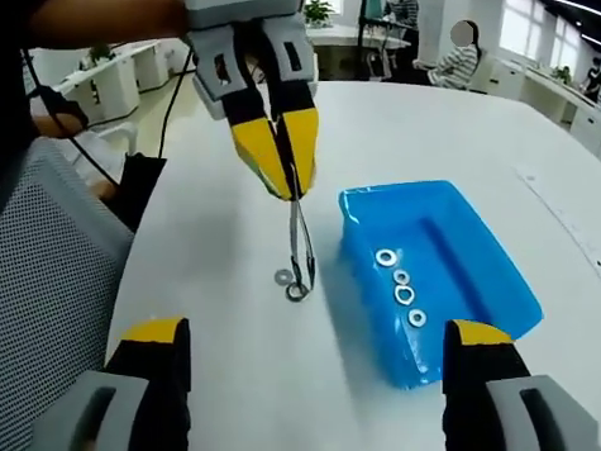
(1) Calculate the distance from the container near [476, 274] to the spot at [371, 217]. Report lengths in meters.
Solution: 0.116
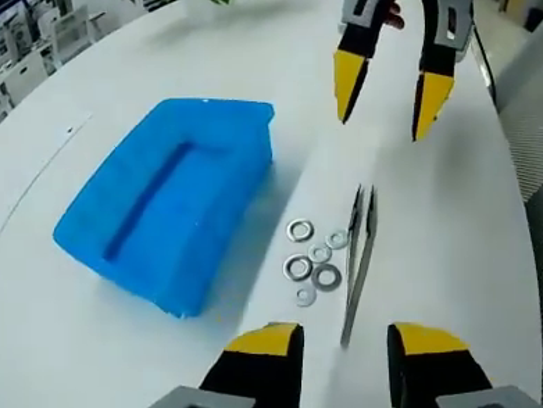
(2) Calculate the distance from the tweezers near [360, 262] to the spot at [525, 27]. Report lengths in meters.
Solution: 5.675
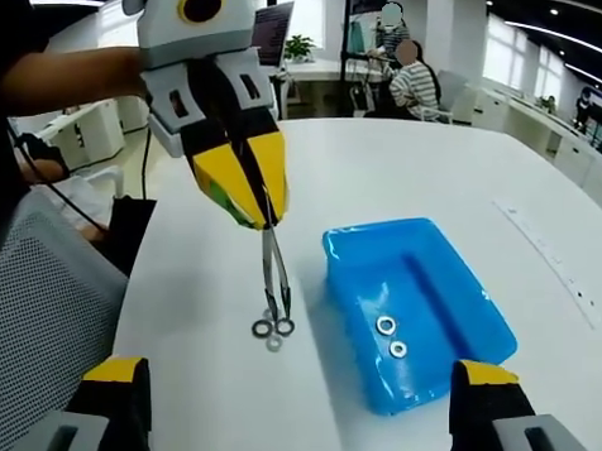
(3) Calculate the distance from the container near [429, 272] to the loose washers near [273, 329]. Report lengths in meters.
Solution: 0.171
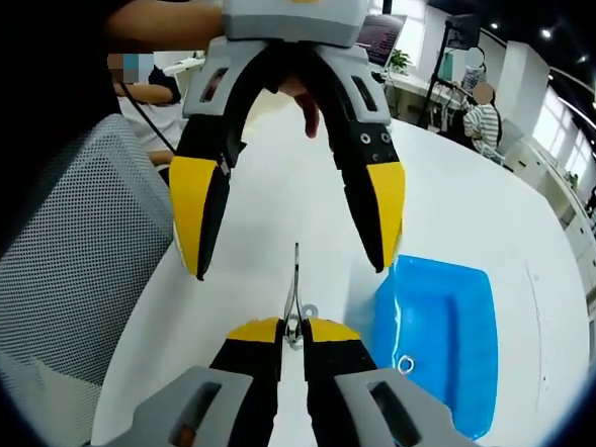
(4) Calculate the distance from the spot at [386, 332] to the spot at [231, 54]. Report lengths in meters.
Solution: 0.210
